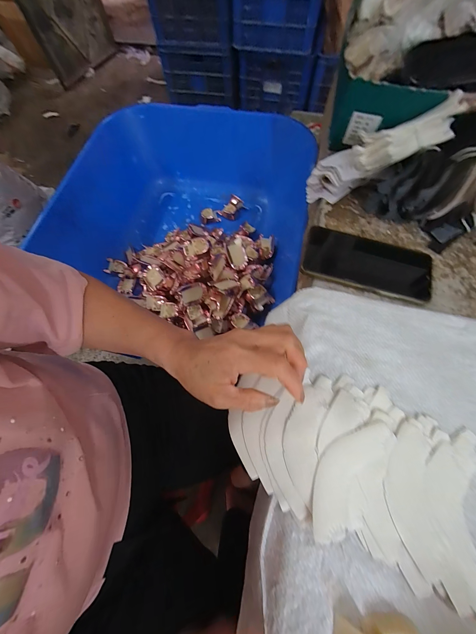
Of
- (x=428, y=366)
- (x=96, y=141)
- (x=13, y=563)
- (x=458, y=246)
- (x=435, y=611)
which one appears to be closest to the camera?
(x=13, y=563)

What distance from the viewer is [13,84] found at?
161.2cm

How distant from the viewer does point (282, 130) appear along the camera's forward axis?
601 millimetres

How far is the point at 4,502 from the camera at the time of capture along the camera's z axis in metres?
0.155

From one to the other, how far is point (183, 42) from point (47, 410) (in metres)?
1.891

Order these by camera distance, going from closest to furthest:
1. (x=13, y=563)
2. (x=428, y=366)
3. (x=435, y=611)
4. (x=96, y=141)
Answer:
(x=13, y=563), (x=435, y=611), (x=428, y=366), (x=96, y=141)

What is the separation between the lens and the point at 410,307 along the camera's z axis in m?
0.306

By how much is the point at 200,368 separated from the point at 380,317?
0.223 m

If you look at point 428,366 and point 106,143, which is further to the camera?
point 106,143

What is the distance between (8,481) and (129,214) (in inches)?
25.28

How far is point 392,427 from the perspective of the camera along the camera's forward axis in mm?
250

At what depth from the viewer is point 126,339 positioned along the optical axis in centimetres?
25.3

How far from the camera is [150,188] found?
2.260 feet

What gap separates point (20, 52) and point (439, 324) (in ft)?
8.462

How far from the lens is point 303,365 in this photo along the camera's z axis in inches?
8.59

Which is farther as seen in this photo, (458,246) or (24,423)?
(458,246)

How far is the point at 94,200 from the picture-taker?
601mm

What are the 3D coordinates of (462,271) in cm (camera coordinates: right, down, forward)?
(29.9, -6.0, 33.1)

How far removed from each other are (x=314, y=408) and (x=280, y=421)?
1.44 inches

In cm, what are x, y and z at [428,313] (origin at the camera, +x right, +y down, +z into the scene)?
(23.2, -0.4, 30.2)

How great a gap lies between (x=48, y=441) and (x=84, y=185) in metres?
0.603

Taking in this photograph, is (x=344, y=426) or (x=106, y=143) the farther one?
(x=106, y=143)

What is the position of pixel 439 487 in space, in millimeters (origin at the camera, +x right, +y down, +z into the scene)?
(191, 161, 235)
